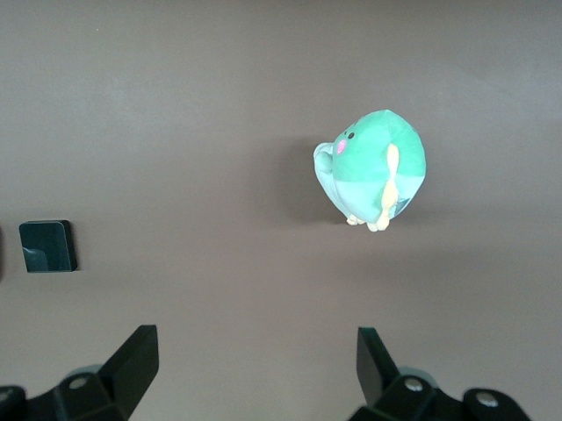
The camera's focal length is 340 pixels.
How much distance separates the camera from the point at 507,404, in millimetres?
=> 93 mm
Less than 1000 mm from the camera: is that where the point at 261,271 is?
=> yes
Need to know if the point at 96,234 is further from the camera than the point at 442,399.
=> yes
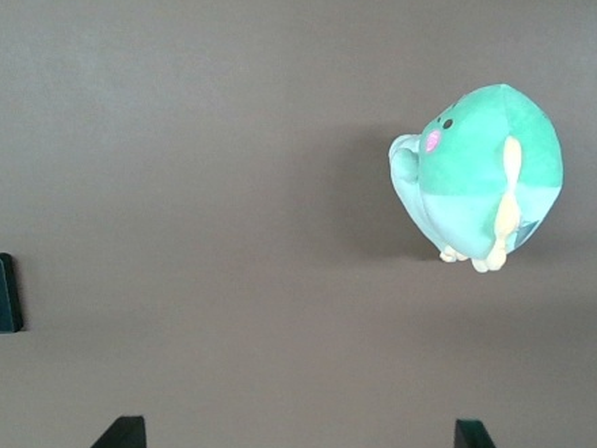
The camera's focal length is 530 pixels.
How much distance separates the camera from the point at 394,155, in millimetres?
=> 477 mm
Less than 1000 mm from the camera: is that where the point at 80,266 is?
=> yes
